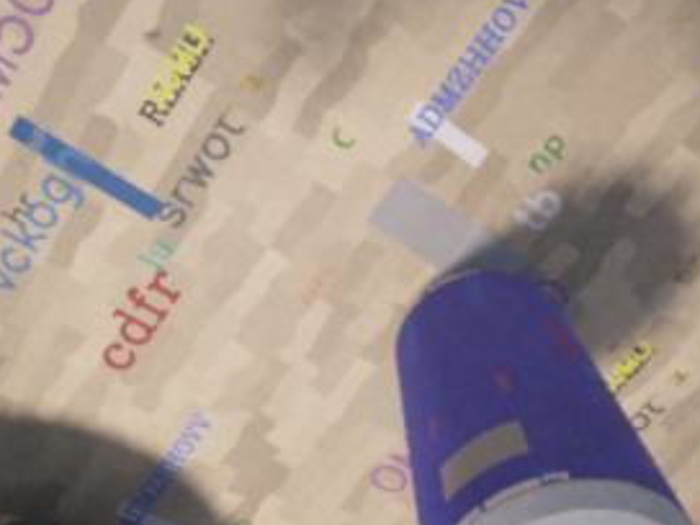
- which one is more distant point (696, 338) or the can seen at (536, 495)
= point (696, 338)
- How far back from the lens is point (595, 127), in mm?
= 242
- Distance from camera: which is greater, point (469, 521) or point (534, 299)?
= point (534, 299)
